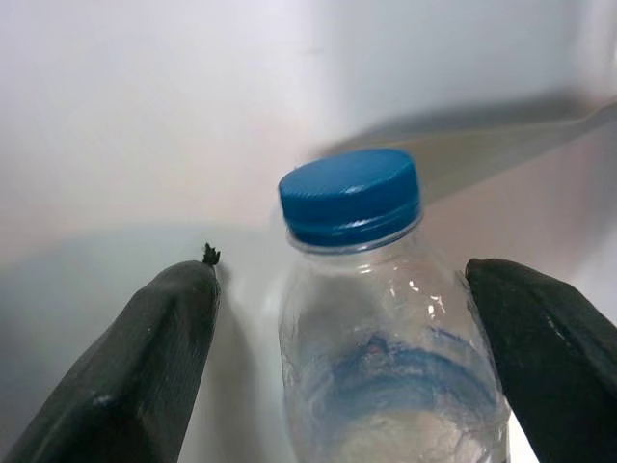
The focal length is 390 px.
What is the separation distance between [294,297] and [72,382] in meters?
0.048

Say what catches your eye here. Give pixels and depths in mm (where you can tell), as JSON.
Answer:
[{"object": "water bottle", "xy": [386, 347]}, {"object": "blue cap", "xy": [352, 197], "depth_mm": 70}]

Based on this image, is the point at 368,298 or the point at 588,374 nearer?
the point at 588,374

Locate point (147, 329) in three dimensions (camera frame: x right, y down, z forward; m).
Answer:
(-0.027, 0.016, 0.064)

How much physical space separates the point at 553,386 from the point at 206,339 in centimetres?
6.8

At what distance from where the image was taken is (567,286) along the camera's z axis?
0.076 meters

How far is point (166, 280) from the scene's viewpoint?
0.079 meters

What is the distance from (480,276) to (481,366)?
20 millimetres

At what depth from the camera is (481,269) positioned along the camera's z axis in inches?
3.64

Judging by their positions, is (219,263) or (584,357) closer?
(584,357)

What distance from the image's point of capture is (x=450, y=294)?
3.43 inches

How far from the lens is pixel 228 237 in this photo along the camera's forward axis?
0.342ft

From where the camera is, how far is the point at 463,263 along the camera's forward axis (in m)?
0.112

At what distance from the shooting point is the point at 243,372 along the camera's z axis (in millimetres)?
111

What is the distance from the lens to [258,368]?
0.111 meters

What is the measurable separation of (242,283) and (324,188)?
45 millimetres

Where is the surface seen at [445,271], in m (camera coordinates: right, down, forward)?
(0.031, 0.010, 0.091)
